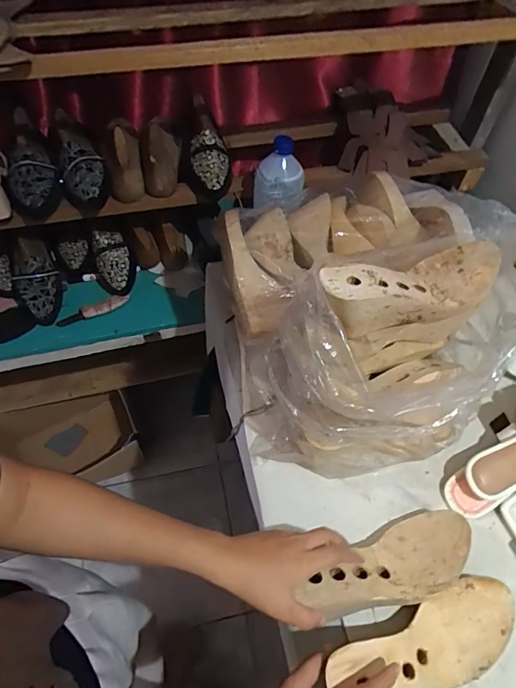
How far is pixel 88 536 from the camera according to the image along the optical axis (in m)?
0.380

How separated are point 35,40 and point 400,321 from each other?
2.415 ft

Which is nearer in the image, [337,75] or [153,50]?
[153,50]

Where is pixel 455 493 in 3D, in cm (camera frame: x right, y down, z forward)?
(25.2, 19.0, 56.6)

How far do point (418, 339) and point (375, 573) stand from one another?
0.930 ft

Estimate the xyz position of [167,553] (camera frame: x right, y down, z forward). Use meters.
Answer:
(-0.081, 0.186, 0.394)

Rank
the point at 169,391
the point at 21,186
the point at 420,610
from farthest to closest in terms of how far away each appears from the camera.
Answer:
the point at 169,391
the point at 21,186
the point at 420,610

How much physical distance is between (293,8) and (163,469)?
110.6 cm

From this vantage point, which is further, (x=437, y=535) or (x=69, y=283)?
(x=69, y=283)

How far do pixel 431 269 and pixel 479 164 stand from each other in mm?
535

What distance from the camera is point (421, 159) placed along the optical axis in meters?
0.866

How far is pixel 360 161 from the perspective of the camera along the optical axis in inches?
34.00

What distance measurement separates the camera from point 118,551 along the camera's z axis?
0.390 metres

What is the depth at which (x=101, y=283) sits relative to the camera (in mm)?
921

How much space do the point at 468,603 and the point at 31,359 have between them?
79.5cm

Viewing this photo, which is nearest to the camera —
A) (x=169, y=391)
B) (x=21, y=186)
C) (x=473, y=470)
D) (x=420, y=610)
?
(x=420, y=610)

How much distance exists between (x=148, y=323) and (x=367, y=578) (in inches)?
24.03

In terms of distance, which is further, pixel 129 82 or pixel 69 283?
pixel 69 283

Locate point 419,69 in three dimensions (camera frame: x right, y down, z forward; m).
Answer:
(0.343, -0.586, 0.946)

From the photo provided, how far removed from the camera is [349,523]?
549 mm

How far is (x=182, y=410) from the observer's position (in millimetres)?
1268

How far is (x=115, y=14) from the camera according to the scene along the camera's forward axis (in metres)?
0.724

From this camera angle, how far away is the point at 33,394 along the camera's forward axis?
1218mm
